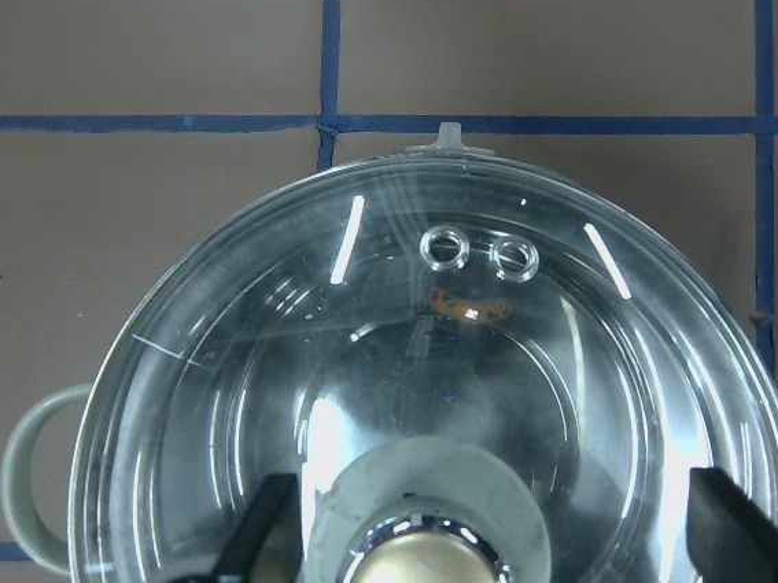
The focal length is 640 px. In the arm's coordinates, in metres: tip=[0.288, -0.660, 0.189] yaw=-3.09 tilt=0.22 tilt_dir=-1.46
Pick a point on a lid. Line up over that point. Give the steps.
Lid: pixel (358, 357)
Where the gripper would land: (485, 466)
Offset right in the picture ≈ -0.054 m
Offset up in the picture ≈ 0.026 m
Picture right, in the arm's axes = (cos(yaw), sin(yaw)) = (cos(-3.09), sin(-3.09)) = (-0.999, -0.052)
Picture up, in the arm's axes = (-sin(yaw), cos(yaw)) = (0.052, -0.999)
Move = offset right × picture right + offset up × picture up = -0.054 × (-0.999, -0.052) + 0.026 × (0.052, -0.999) = (0.055, -0.023) m
Goal = tip + move = (0.288, -0.660) + (0.055, -0.023) = (0.343, -0.683) m
Distance to move = √(0.055² + (-0.023)²) = 0.060 m
Lined up before the move (within 0.02 m)? 0.060 ≥ 0.02, so no
